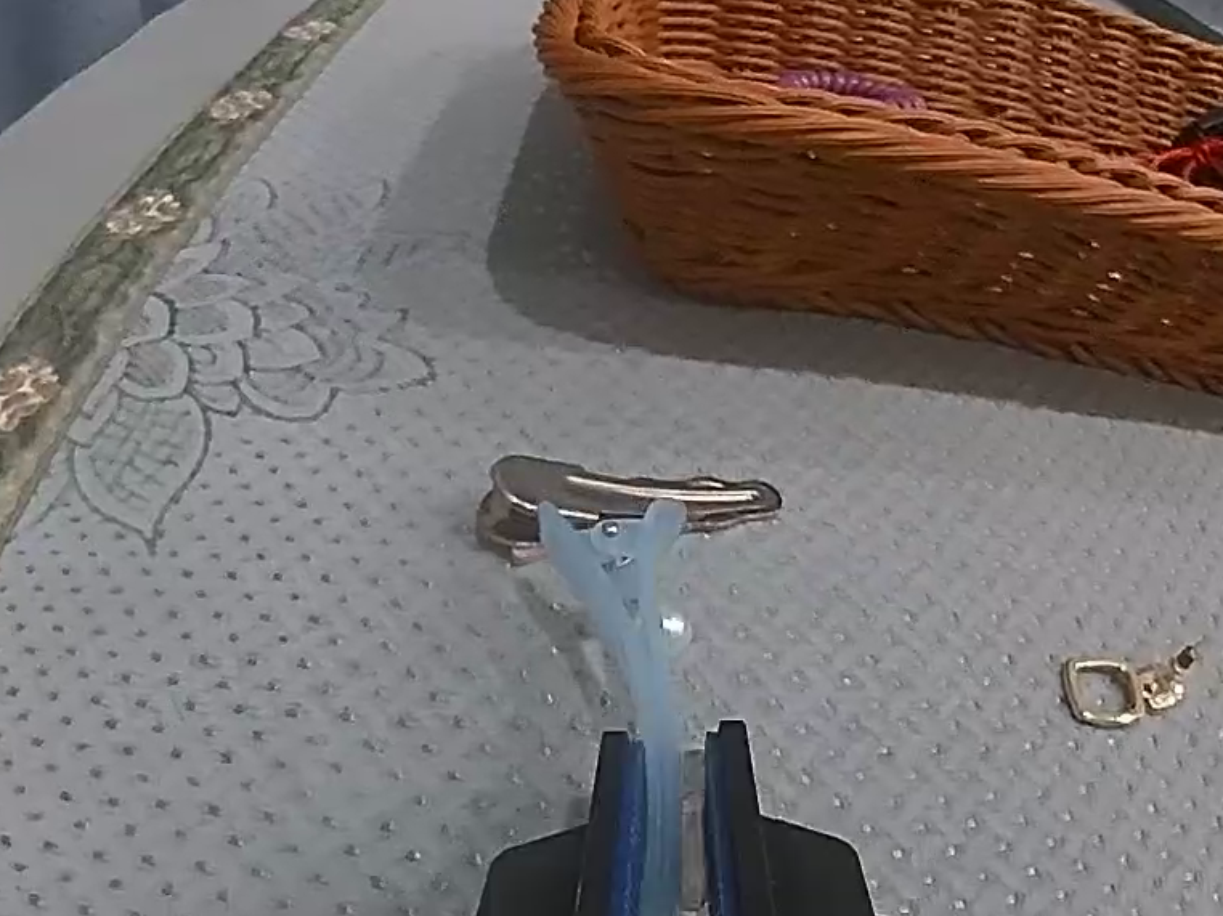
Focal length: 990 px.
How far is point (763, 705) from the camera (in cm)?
15.6
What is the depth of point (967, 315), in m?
0.23
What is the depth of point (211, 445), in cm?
18.4
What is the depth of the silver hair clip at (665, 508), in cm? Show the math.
Real size ≈ 5.7 cm
Endpoints: (479, 508), (780, 508)
Apparent size = 780 − 479 = 301 px
Depth = focal length × real size ÷ apparent size = 990 × 5.7 ÷ 301 = 18.7 cm
